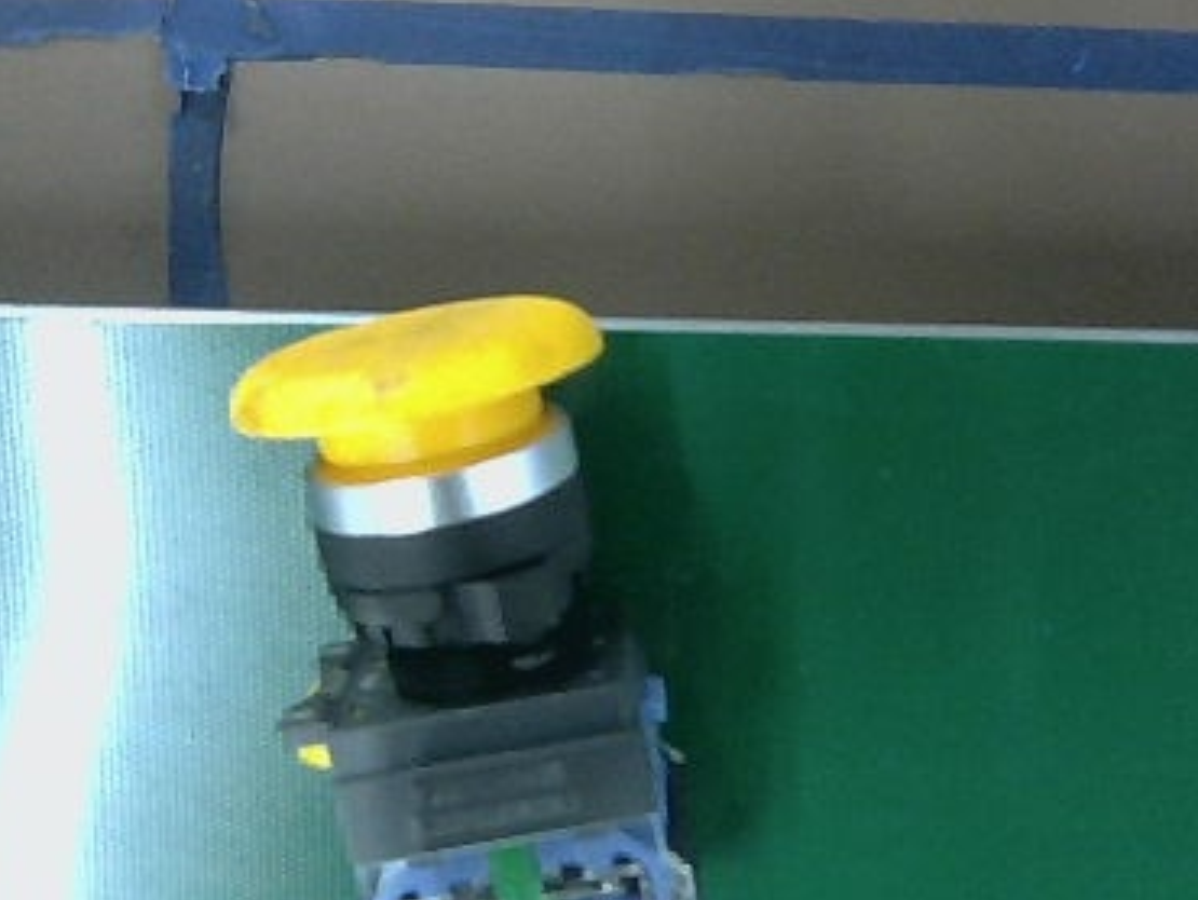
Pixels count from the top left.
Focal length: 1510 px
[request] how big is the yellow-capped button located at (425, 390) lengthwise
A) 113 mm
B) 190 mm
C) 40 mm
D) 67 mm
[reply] C)
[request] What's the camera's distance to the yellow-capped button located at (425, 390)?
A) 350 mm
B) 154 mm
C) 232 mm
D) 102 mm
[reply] B)
